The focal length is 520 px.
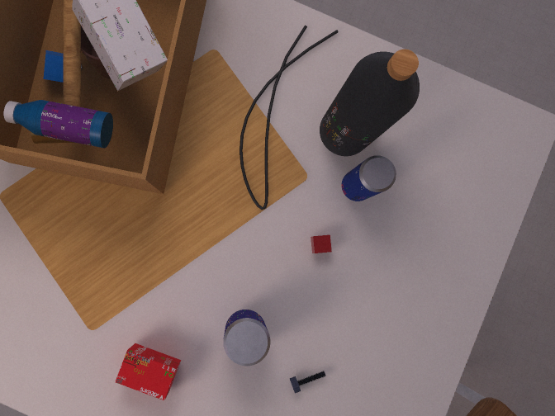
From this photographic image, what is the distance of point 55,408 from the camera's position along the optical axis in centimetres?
80.2

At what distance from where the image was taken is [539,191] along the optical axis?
72.92 inches

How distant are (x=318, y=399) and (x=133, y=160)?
0.493 metres

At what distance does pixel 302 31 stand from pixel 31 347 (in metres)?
0.687

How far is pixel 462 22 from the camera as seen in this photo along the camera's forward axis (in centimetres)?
188.7

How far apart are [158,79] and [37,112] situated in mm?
234

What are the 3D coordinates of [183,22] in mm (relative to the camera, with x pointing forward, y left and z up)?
(718, 132, 260)

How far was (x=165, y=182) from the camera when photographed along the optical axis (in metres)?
0.837

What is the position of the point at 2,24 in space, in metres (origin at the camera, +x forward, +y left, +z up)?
(0.712, 0.390, 0.261)

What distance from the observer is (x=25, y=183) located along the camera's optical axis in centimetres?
82.7

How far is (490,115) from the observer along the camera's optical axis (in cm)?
90.0

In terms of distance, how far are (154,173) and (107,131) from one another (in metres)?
0.087

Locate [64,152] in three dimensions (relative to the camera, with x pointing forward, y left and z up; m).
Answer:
(0.833, 0.353, 0.092)

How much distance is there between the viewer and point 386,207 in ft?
2.861

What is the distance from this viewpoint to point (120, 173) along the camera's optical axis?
0.672 meters

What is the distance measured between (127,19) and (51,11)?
0.276 m

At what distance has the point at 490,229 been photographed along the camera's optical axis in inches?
34.73
